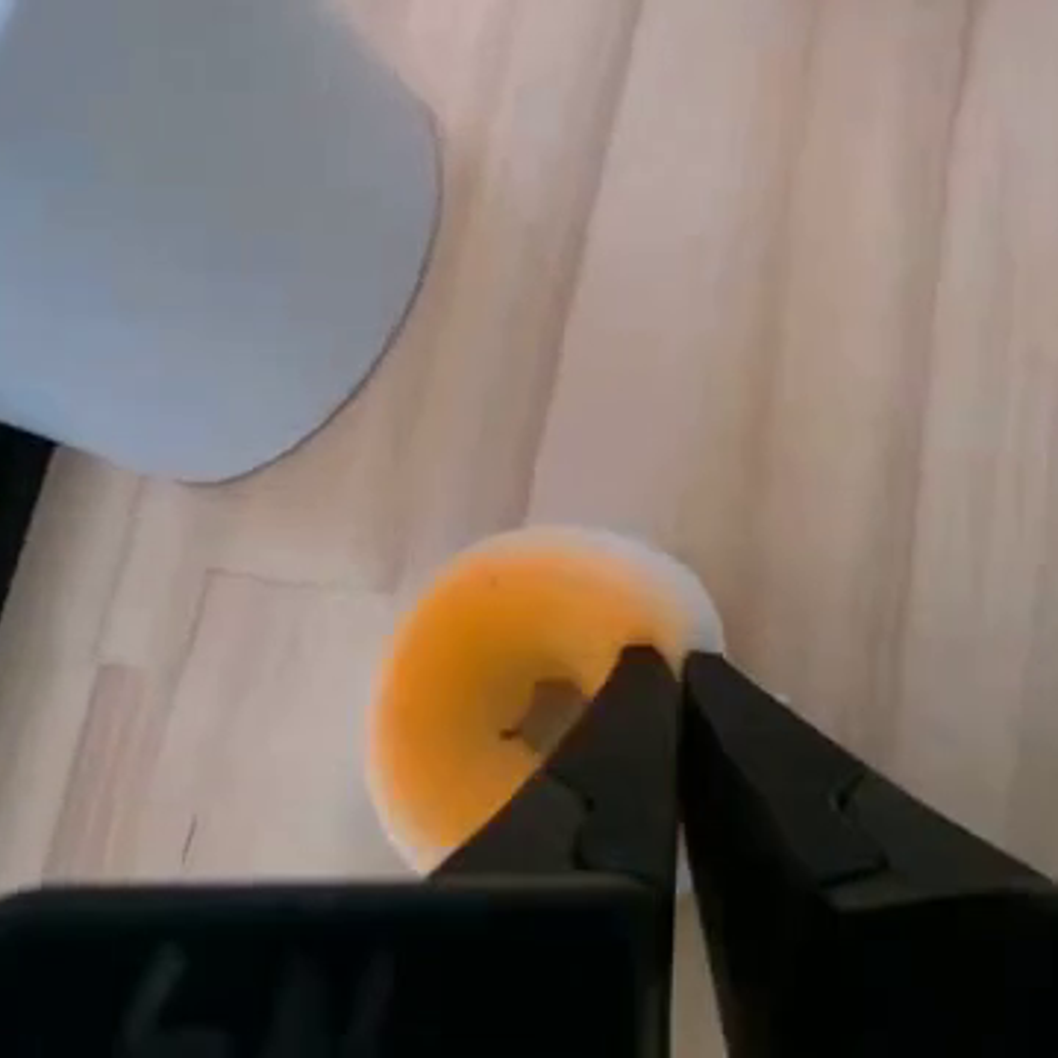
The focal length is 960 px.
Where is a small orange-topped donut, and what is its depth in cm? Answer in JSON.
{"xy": [480, 692], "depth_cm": 12.1}
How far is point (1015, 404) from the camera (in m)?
0.108
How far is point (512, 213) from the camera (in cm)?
15.3
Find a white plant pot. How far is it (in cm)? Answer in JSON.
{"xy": [83, 239], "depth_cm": 12.6}
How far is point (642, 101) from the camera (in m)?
0.146
